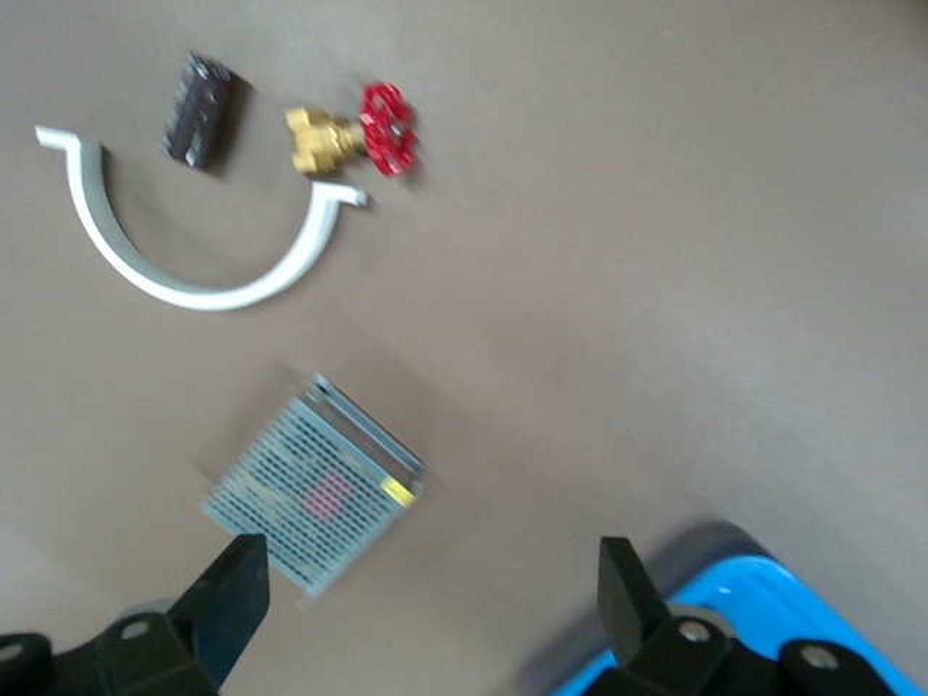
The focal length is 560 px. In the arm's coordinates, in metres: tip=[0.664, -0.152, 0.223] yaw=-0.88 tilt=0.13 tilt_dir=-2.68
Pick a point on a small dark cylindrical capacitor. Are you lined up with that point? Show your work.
Small dark cylindrical capacitor: pixel (200, 100)
Spot straight below the gripper: (463, 373)
Error right in the picture: about -0.150 m
Error up in the picture: about 0.173 m
Picture right, in the arm's axes = (cos(yaw), sin(yaw)) = (cos(-0.88), sin(-0.88)) = (0.637, -0.771)
Picture up, in the arm's axes = (-sin(yaw), cos(yaw)) = (0.771, 0.637)
Move = error right * picture right + error up * picture up = -0.150 * (0.637, -0.771) + 0.173 * (0.771, 0.637) = (0.038, 0.226) m
Goal = tip + move = (0.664, -0.152) + (0.038, 0.226) = (0.702, 0.074) m
Distance to move = sqrt(0.038^2 + 0.226^2) = 0.229 m
Lined up (within 0.02 m)? 0.229 >= 0.02, so no
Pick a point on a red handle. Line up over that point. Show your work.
Red handle: pixel (384, 112)
Spot straight below the gripper: (463, 373)
Error right in the picture: about -0.039 m
Error up in the picture: about 0.161 m
Picture right, in the arm's axes = (cos(yaw), sin(yaw)) = (cos(-0.88), sin(-0.88)) = (0.637, -0.771)
Picture up, in the arm's axes = (-sin(yaw), cos(yaw)) = (0.771, 0.637)
Move = error right * picture right + error up * picture up = -0.039 * (0.637, -0.771) + 0.161 * (0.771, 0.637) = (0.099, 0.133) m
Goal = tip + move = (0.664, -0.152) + (0.099, 0.133) = (0.763, -0.019) m
Distance to move = sqrt(0.099^2 + 0.133^2) = 0.166 m
Already lined up (within 0.02 m)? 0.166 >= 0.02, so no
